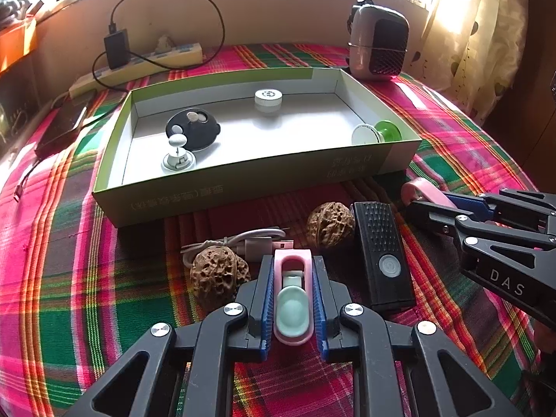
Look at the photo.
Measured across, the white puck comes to 2.7cm.
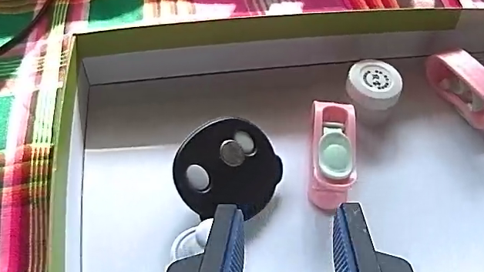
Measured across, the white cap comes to 2.7cm.
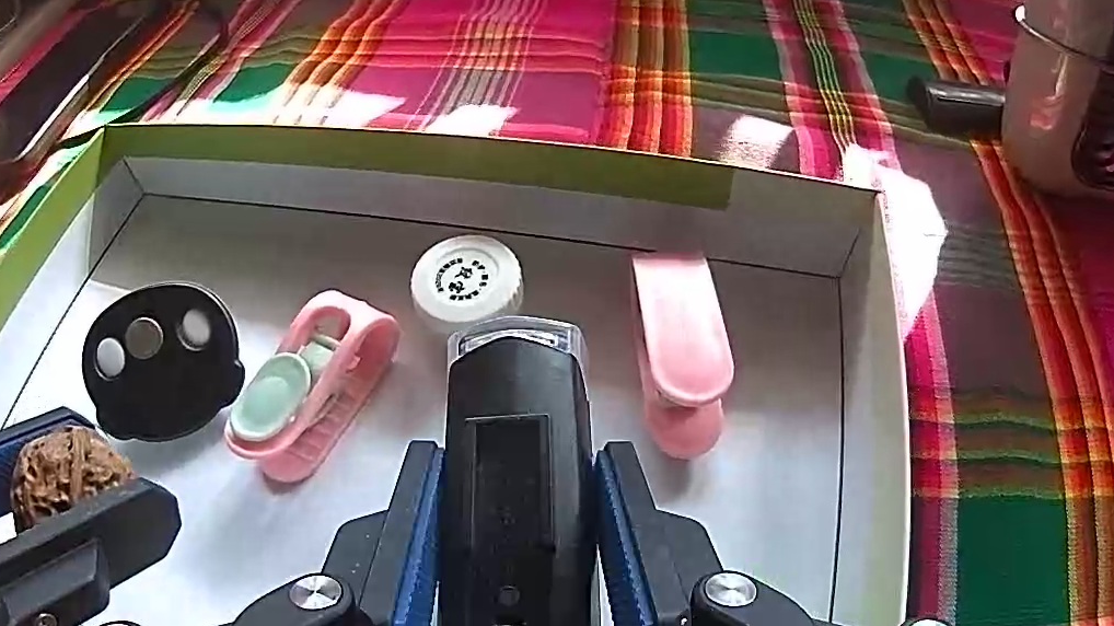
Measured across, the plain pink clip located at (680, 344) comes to 2.0cm.
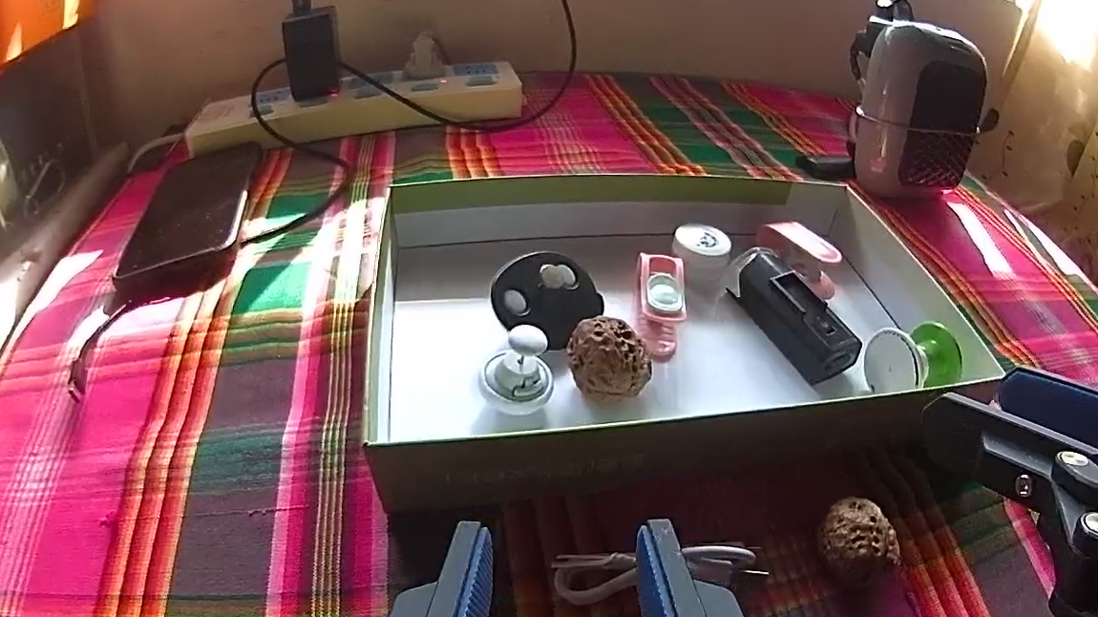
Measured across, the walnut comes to 2.7cm.
